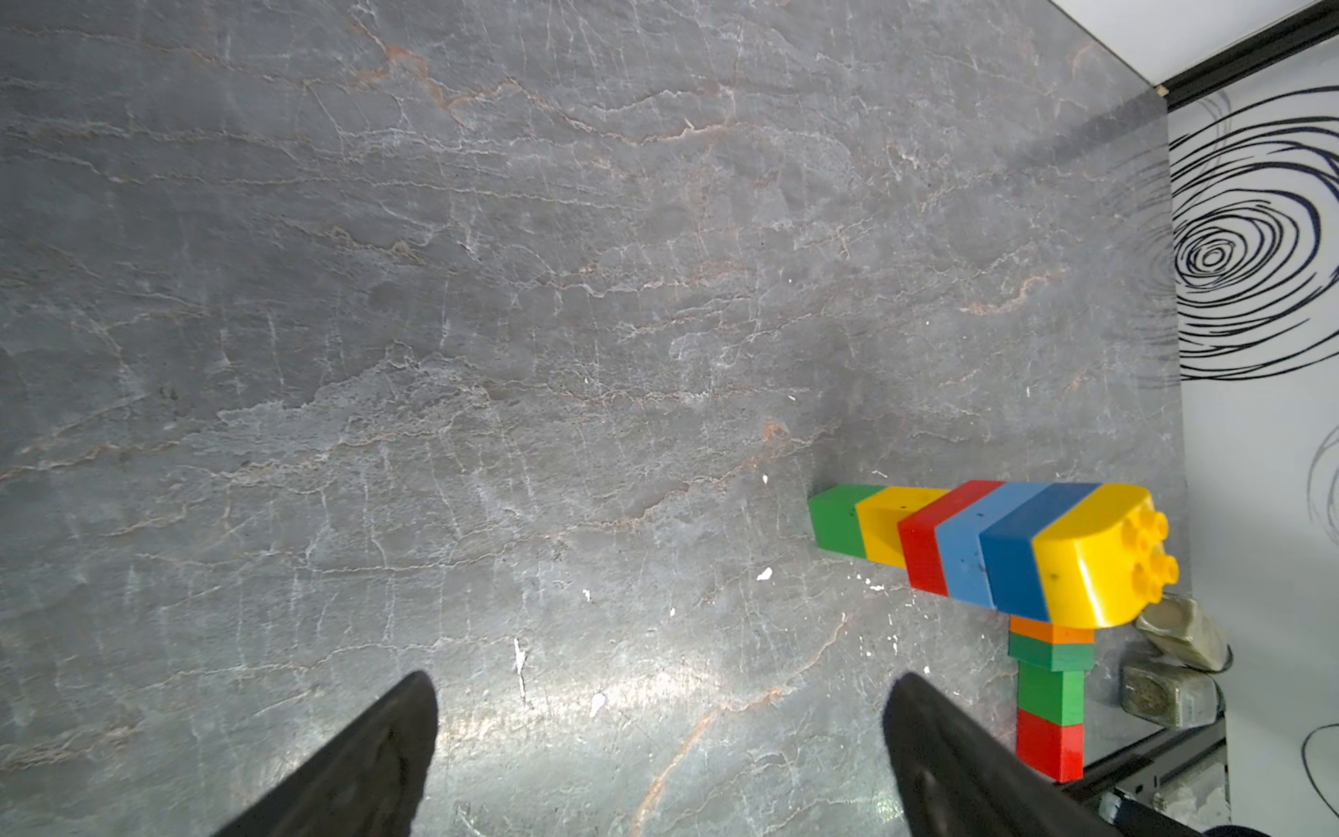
- width of the yellow rounded brick at x=1104, y=565? Report lengths in mm. Format: JSON
- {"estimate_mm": 49}
